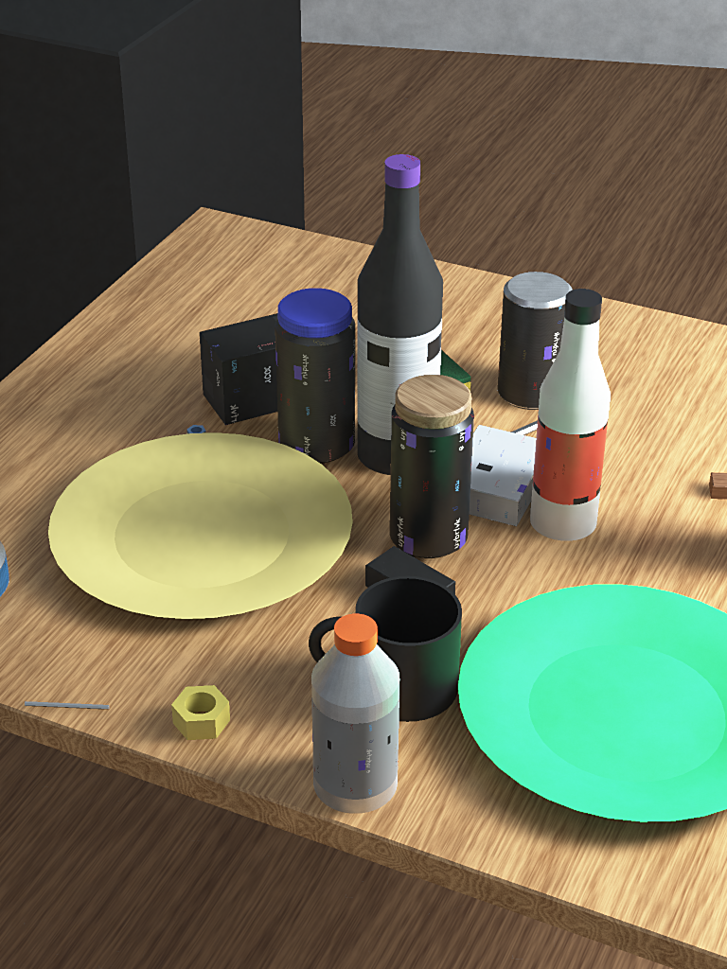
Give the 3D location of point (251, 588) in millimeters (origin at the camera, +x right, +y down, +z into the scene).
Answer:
(-95, 88, 1464)

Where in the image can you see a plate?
(605, 700)

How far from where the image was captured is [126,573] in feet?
4.868

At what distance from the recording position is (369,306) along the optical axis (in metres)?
1.516

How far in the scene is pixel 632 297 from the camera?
349.6cm

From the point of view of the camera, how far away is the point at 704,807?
1.253 meters

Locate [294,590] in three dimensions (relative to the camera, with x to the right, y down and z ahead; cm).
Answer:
(-5.8, 8.8, 145.0)

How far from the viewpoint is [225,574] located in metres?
1.488

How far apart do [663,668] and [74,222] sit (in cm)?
122.9

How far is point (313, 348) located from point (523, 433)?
24.0cm

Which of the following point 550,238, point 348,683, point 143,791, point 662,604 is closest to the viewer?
point 348,683

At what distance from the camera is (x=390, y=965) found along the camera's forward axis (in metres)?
2.170

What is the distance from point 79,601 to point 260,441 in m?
0.256

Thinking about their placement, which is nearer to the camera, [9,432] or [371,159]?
[9,432]

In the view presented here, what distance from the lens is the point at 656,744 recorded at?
1326mm

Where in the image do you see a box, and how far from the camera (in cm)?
[501,474], 156.4 cm

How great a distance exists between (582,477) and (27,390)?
579 millimetres

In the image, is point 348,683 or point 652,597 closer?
point 348,683

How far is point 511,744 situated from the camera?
4.308 feet
